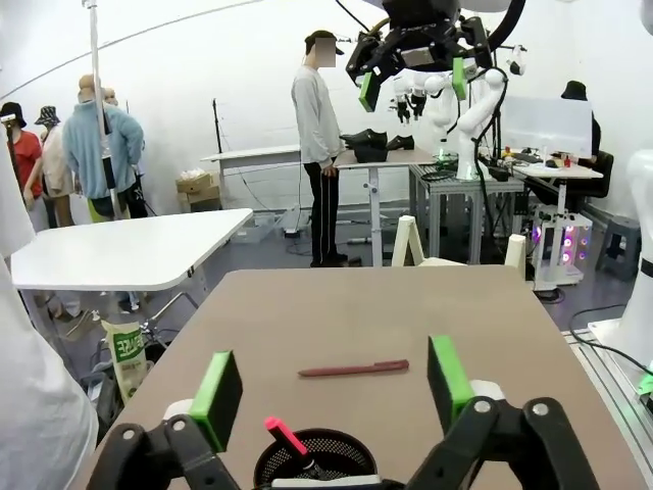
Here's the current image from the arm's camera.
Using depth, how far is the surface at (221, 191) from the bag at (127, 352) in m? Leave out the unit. 2.71
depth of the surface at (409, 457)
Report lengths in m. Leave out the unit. 0.33
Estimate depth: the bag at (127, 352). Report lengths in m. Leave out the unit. 1.56
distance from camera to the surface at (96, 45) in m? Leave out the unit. 1.36
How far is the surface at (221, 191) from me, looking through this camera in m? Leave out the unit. 4.00
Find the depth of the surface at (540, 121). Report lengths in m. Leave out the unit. 2.09
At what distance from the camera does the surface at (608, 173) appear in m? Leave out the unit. 2.41
